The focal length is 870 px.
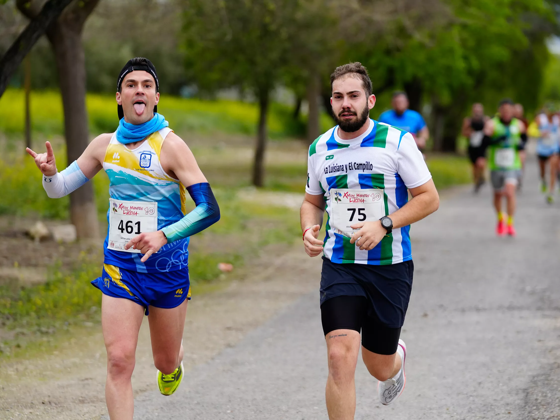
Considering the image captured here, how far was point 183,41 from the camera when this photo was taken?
69.1 feet

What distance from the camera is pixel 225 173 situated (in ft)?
88.1

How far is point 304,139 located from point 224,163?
20844 millimetres

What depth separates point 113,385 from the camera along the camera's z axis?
437 cm

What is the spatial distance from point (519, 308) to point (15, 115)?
31.0 meters

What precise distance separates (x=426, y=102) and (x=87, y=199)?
3978 centimetres

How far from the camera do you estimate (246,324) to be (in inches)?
319

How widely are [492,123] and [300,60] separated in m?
7.35

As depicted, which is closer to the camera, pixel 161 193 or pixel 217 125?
pixel 161 193

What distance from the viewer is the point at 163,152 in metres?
4.56

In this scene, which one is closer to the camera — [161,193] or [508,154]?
[161,193]

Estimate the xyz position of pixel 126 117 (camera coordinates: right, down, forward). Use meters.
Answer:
(-0.81, -0.49, 4.63)

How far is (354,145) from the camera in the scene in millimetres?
4569

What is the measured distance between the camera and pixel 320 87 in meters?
27.5

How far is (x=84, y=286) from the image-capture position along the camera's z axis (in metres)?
9.24

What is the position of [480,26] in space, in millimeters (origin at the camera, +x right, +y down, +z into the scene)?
(6804, -6242, 29538)

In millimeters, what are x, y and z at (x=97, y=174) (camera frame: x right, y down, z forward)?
(-3815, -742, 18343)

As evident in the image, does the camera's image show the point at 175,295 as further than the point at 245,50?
No

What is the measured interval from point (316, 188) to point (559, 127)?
667 inches

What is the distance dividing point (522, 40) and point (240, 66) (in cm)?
1633

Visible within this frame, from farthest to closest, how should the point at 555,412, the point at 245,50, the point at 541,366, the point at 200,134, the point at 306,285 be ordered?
the point at 200,134 > the point at 245,50 > the point at 306,285 > the point at 541,366 > the point at 555,412

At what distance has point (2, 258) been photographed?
10.9m

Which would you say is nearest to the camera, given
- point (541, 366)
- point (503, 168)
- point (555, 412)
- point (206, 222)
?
point (206, 222)
